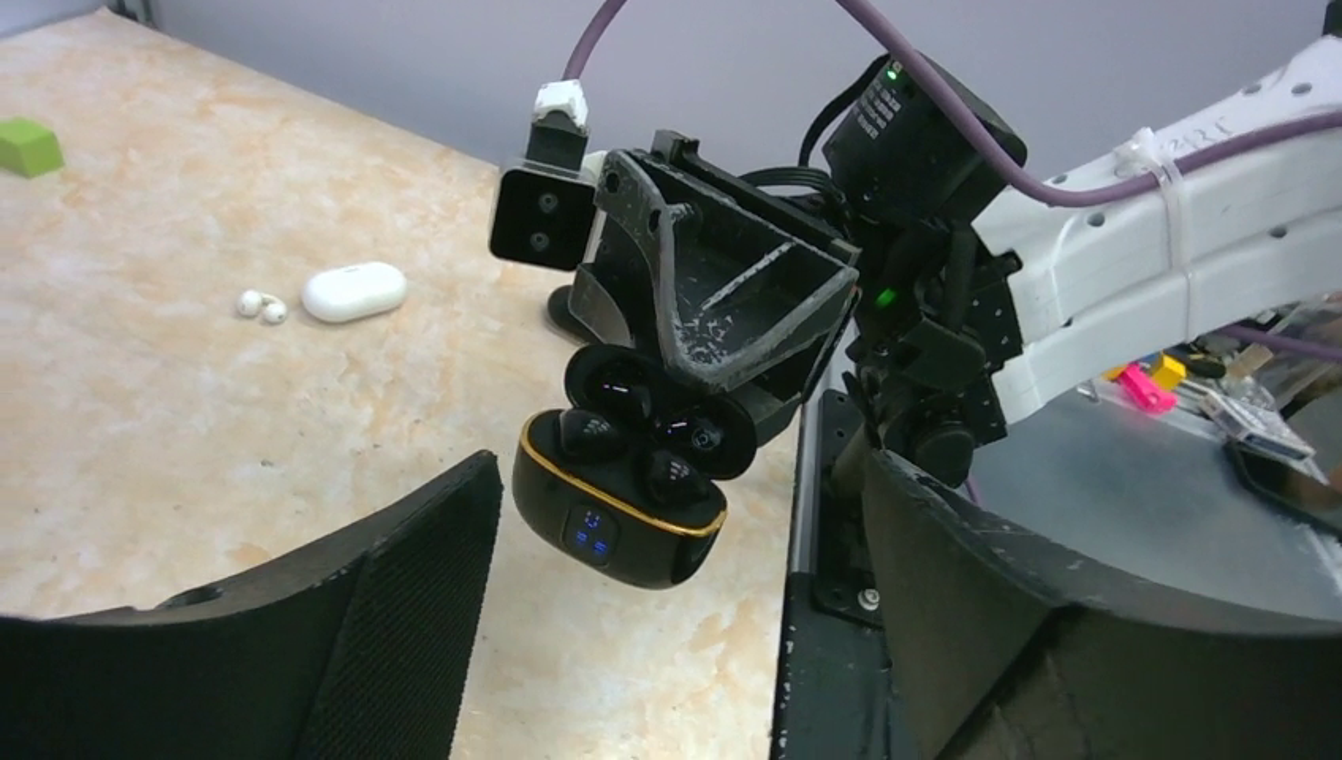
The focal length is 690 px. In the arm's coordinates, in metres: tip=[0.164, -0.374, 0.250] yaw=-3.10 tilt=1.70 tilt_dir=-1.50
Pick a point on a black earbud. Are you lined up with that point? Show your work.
Black earbud: pixel (589, 436)
Going straight down, the gripper lands at: (665, 505)
Gap right in the picture ≈ -0.020 m
Gap up in the picture ≈ 0.014 m
Picture right, in the arm's axes = (cos(yaw), sin(yaw)) = (cos(-3.10), sin(-3.10)) = (-0.999, -0.042)
Picture up, in the arm's axes = (-sin(yaw), cos(yaw)) = (0.042, -0.999)
Move = gap right × picture right + gap up × picture up = -0.020 × (-0.999, -0.042) + 0.014 × (0.042, -0.999) = (0.021, -0.013) m
Target = tip + move = (0.164, -0.374) + (0.021, -0.013) = (0.185, -0.387) m
Distance to move = √(0.021² + (-0.013)²) = 0.025 m
Lined up (within 0.02 m)? 0.025 ≥ 0.02, so no
